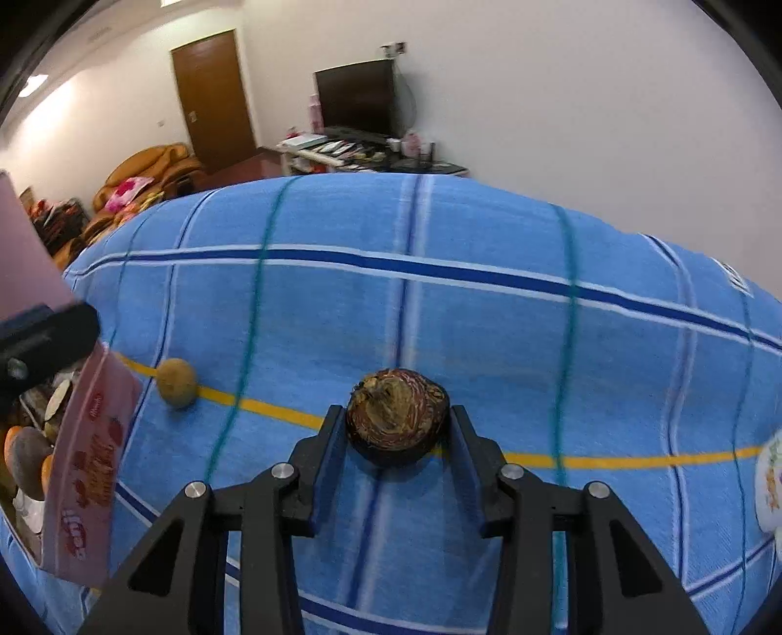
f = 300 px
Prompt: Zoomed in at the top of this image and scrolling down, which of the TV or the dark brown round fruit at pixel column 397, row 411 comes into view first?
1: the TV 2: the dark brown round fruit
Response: 1

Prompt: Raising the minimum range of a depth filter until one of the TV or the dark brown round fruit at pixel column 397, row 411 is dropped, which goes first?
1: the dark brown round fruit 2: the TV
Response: 1

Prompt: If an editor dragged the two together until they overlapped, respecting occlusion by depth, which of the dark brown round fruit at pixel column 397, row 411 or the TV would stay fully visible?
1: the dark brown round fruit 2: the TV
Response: 1

